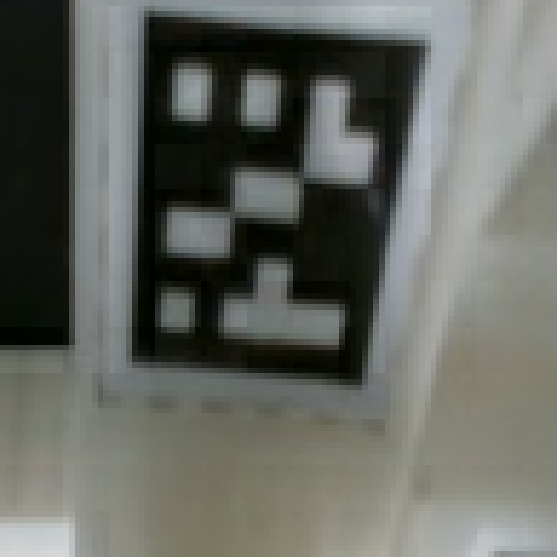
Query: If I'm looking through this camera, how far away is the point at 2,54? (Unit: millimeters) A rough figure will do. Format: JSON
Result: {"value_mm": 181}
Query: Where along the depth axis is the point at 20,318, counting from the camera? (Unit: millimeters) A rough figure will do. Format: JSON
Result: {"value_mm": 212}
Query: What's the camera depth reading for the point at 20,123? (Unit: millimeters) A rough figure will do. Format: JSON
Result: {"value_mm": 188}
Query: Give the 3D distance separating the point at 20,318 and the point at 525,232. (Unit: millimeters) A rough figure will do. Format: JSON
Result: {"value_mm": 150}
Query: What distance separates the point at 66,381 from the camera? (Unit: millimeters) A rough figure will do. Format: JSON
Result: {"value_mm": 215}
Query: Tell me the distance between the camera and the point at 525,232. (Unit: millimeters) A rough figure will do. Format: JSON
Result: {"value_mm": 88}
